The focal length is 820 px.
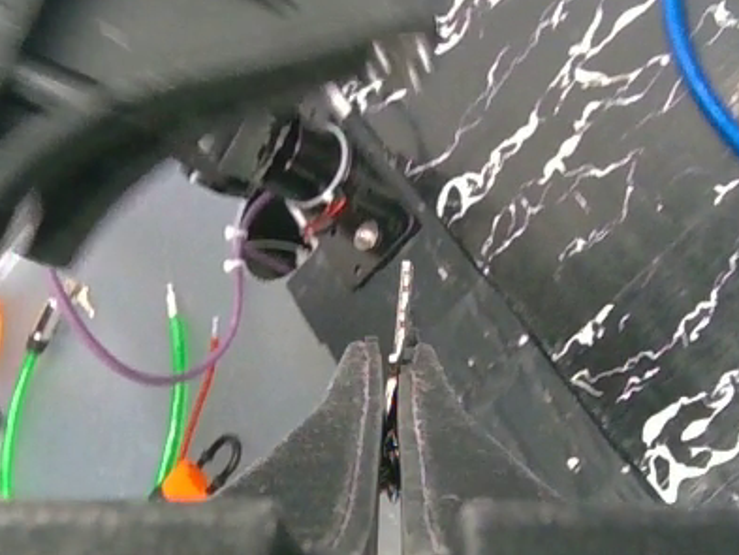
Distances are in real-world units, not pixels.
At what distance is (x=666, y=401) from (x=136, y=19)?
0.340 meters

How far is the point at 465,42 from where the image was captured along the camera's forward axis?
22.33 inches

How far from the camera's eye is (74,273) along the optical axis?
80.8 cm

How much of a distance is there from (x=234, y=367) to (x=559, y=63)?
32.8 centimetres

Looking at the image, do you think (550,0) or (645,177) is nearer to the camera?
(645,177)

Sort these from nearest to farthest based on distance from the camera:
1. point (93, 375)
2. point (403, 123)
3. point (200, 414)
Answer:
point (403, 123) → point (200, 414) → point (93, 375)

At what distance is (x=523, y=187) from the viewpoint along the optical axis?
50.8 centimetres

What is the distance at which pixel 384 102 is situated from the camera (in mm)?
603

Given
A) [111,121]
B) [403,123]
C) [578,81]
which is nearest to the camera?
[111,121]

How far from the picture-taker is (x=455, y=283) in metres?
0.526

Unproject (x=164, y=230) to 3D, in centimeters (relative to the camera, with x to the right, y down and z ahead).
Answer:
(-18.1, -4.2, 73.3)

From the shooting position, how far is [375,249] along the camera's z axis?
56.9 centimetres

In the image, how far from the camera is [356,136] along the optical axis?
61.2 cm

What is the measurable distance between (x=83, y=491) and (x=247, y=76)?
0.617m

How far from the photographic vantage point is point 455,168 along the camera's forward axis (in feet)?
1.787

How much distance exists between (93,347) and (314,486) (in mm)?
716

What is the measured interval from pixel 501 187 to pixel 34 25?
0.381 metres

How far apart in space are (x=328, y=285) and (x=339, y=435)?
494 mm

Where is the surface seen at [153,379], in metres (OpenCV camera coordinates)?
(-0.174, 0.081, 0.668)

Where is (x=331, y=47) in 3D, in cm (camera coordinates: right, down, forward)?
(-0.8, -5.2, 18.6)

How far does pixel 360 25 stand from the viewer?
185mm

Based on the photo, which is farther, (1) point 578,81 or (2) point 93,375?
(2) point 93,375

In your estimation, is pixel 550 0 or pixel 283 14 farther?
pixel 550 0
